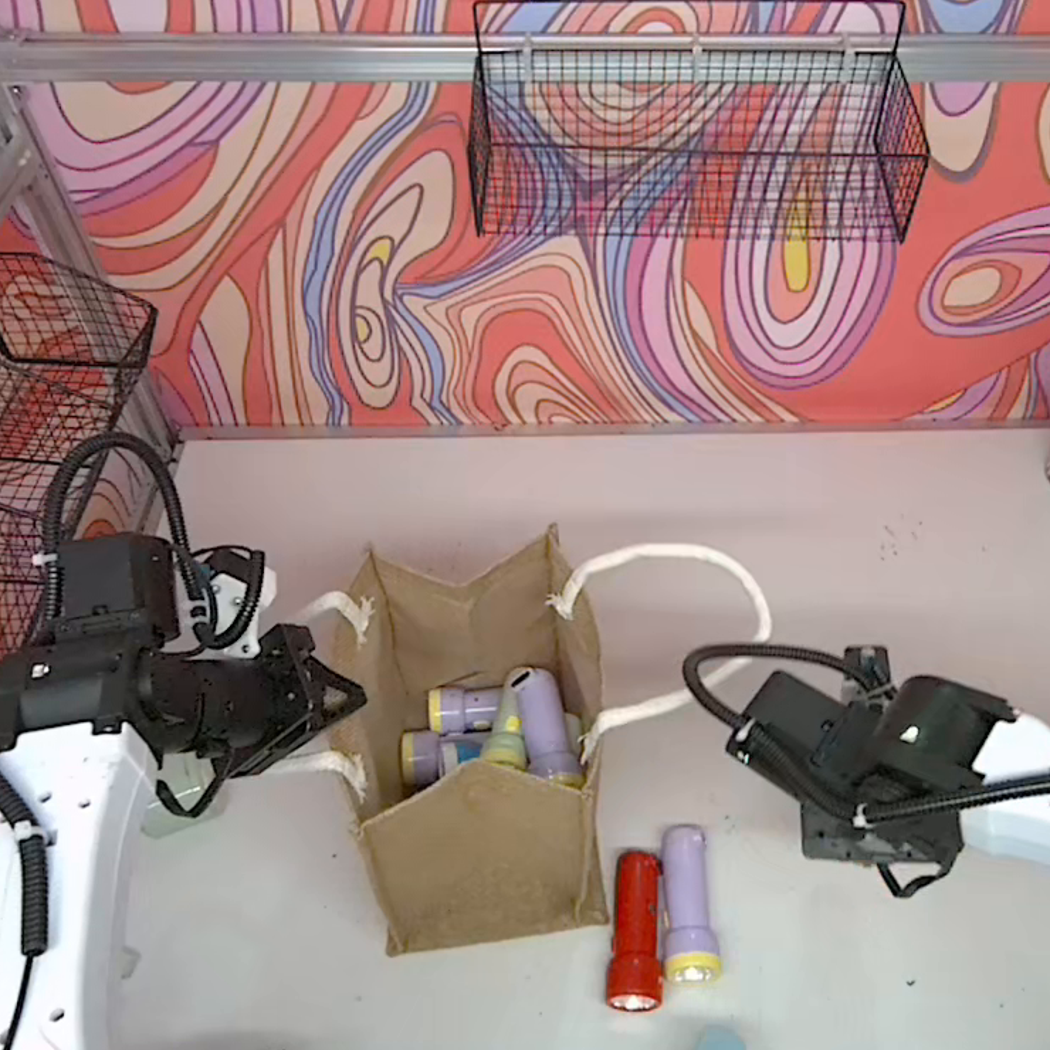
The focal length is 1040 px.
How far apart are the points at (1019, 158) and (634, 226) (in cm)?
38.1
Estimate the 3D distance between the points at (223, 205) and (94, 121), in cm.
12.9
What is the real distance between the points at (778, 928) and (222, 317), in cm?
84.2
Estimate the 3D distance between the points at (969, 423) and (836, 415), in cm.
16.3
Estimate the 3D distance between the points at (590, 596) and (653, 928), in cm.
28.2
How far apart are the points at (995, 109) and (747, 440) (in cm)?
44.7
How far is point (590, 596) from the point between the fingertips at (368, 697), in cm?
18.0
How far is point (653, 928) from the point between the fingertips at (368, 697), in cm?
30.5
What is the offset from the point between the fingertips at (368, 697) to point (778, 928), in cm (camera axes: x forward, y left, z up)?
11.6, -31.7, -21.3
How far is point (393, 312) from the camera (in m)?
1.140
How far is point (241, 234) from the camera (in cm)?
106.5
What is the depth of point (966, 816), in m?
0.525
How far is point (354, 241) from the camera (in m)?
1.072
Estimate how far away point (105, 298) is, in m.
0.855
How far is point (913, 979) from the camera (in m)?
0.838
